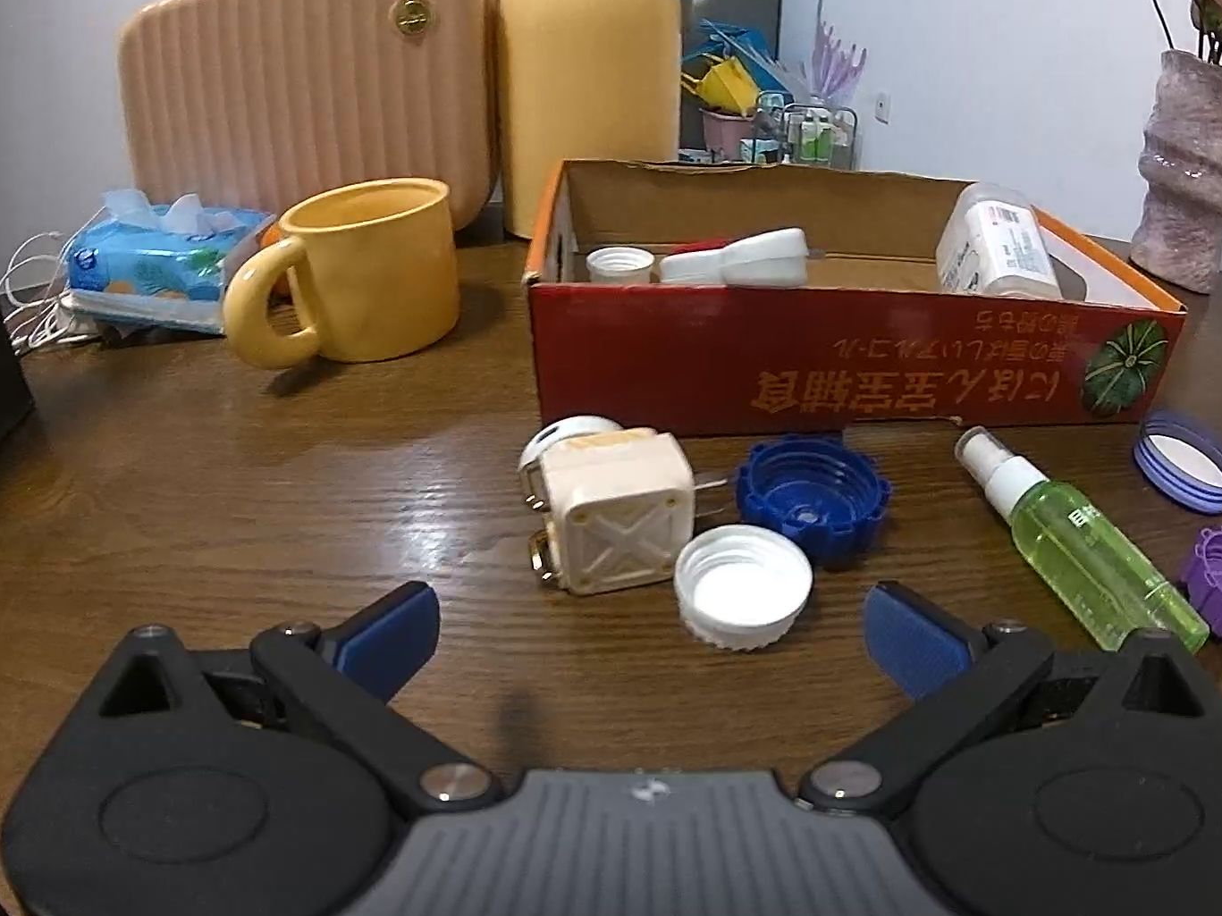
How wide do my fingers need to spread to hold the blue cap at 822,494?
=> About 5.4 centimetres.
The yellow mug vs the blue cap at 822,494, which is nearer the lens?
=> The blue cap.
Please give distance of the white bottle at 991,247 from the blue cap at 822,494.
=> About 14.7 centimetres.
